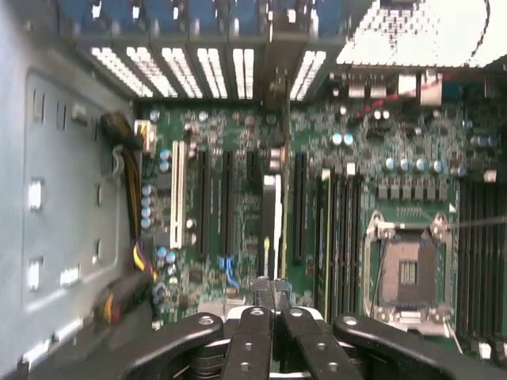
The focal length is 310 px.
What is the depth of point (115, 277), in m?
0.239
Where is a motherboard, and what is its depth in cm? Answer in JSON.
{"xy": [347, 199], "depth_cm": 26.5}
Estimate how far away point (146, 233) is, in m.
0.268
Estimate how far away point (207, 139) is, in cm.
26.9
